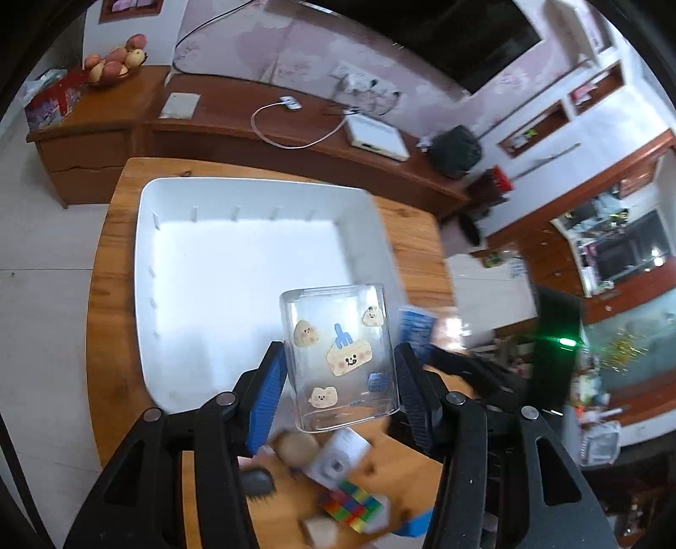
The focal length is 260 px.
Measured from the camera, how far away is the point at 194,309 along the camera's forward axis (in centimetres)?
27.3

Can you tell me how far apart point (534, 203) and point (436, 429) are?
198.7cm

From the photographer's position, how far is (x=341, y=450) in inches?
11.19

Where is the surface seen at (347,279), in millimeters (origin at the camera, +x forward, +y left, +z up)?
(401, -13, 6)

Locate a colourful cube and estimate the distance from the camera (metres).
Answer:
(352, 504), 0.231 metres

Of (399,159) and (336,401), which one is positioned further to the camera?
(399,159)

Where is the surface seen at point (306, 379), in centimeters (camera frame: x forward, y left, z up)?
(11.6, 1.6, -4.5)

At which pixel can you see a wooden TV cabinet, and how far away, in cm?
(224, 112), 73.7 cm

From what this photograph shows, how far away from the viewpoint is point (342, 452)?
0.284 metres

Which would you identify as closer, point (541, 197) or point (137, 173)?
point (137, 173)

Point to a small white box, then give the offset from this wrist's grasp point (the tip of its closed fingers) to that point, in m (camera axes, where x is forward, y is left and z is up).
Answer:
[338,460], offset (0.145, 0.001, -0.192)

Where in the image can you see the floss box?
(416, 330)

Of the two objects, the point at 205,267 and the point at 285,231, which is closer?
the point at 205,267

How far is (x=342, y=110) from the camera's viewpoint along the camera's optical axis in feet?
3.559

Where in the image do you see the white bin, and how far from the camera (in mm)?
(177, 270), 275 mm

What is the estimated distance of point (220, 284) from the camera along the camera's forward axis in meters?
0.299

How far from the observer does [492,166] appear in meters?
1.493

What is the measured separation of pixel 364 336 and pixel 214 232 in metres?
0.275

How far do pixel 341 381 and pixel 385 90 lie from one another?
1.389 m

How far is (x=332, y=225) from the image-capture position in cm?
41.9

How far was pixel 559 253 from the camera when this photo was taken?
213.2cm

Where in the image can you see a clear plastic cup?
(340, 354)

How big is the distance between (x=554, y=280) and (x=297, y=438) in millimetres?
3188
